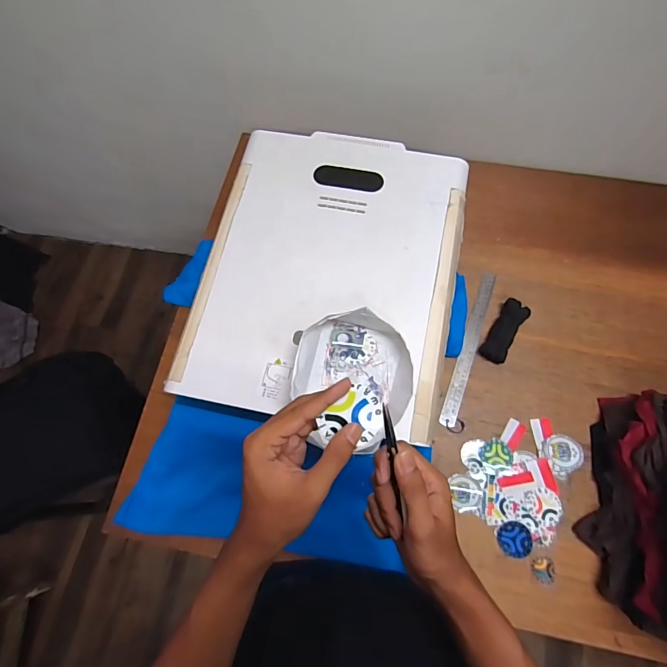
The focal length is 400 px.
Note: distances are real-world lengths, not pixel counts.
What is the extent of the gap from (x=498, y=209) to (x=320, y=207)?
42.4cm

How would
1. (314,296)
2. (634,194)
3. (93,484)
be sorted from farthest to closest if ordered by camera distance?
(93,484), (634,194), (314,296)

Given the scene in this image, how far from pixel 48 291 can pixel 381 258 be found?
1.72 m

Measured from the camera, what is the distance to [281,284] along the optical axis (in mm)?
646

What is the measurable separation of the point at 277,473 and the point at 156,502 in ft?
1.49

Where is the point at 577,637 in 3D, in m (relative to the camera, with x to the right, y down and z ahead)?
(0.372, 0.462, 0.613)

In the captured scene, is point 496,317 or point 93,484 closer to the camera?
point 496,317

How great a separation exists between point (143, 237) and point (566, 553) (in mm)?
1879

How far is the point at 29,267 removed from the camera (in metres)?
1.79

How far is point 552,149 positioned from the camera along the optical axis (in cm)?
91.0

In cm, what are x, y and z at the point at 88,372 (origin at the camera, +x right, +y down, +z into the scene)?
(-65.8, 10.4, 108.2)

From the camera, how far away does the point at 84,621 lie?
1295mm

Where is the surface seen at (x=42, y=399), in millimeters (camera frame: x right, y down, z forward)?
(-757, 172, 1046)

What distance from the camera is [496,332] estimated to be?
77.1cm

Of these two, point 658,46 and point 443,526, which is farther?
point 658,46

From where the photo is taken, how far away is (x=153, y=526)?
0.65 meters

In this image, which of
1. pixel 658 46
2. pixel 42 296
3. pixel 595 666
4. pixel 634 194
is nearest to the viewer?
pixel 658 46

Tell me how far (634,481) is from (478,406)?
0.25m

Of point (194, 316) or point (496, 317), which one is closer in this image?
point (194, 316)

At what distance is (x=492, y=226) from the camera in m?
0.86

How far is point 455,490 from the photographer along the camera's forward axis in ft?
2.26

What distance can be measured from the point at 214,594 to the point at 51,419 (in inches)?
38.19

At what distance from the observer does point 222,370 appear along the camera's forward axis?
1.996ft
